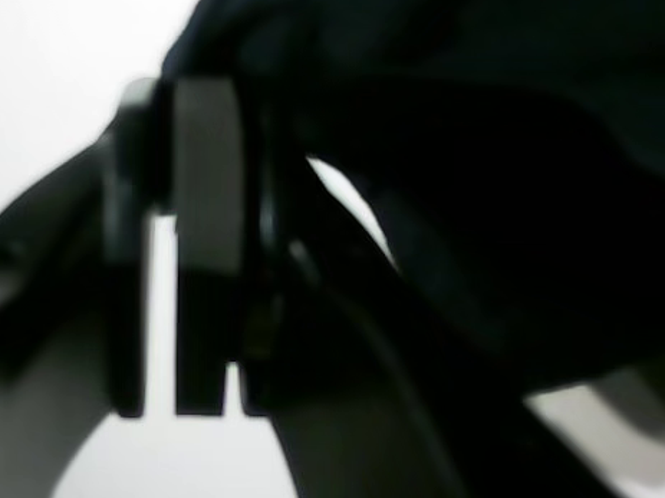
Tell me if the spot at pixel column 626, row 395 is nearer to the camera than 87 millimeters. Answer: nope
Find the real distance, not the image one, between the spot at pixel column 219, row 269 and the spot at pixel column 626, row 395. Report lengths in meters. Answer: About 0.116 meters.
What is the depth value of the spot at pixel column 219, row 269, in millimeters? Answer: Maybe 92 millimeters.
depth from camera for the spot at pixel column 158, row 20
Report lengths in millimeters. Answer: Somewhere near 259 millimeters.
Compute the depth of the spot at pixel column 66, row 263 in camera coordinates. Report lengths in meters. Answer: Around 0.080 meters.
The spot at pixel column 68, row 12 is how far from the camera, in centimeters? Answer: Depth: 29.8 centimeters.
